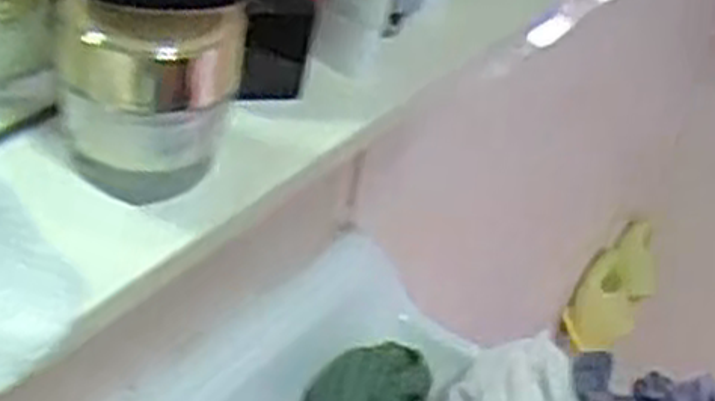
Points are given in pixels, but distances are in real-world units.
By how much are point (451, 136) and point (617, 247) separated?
63.1 centimetres

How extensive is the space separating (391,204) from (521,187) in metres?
0.181

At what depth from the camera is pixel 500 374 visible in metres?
0.777

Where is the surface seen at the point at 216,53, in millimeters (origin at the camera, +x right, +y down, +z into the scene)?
(-53, -55, 437)

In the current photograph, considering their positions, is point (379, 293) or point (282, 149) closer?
point (282, 149)

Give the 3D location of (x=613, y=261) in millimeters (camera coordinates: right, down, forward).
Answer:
(365, 89, 1751)

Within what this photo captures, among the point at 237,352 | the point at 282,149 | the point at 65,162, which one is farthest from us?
the point at 237,352

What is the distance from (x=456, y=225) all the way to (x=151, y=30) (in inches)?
39.17

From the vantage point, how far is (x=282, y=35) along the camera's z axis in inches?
21.43

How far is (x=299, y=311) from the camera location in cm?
80.1

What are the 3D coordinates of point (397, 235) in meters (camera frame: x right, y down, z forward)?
(0.045, 0.042, 1.384)

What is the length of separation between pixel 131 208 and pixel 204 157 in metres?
0.036

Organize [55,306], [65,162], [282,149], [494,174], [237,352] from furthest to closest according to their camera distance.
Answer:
[494,174], [237,352], [282,149], [65,162], [55,306]

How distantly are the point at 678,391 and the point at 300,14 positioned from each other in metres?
0.397

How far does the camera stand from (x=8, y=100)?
0.492 metres

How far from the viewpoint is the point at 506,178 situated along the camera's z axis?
134.5 cm

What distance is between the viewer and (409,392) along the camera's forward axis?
0.817m

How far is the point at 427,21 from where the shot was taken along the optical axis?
0.642 meters

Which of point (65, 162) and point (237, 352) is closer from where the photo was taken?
point (65, 162)

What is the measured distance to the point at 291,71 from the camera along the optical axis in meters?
0.560

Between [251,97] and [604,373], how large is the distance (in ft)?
1.240

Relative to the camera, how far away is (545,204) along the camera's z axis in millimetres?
1481

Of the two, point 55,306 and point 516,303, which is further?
point 516,303
